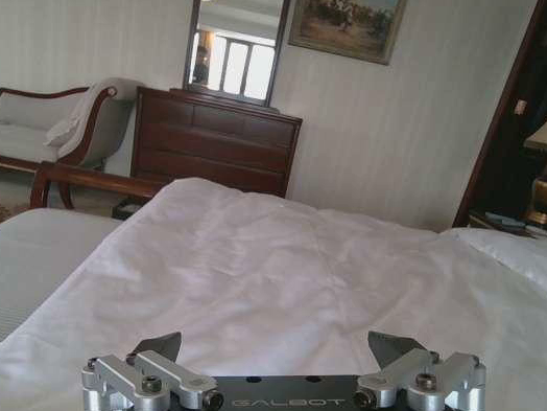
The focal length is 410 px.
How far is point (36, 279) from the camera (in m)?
1.01
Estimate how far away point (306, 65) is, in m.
3.22
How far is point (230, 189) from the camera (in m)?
1.49
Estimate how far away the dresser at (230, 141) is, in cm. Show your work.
Actual span: about 114.3 cm
Endpoints: (135, 130), (295, 150)
Apparent span = sqrt((295 - 135)^2 + (150 - 130)^2) = 161 px
Depth = focal length * actual span / apparent span = 410 * 114.3 / 161 = 291.1 cm
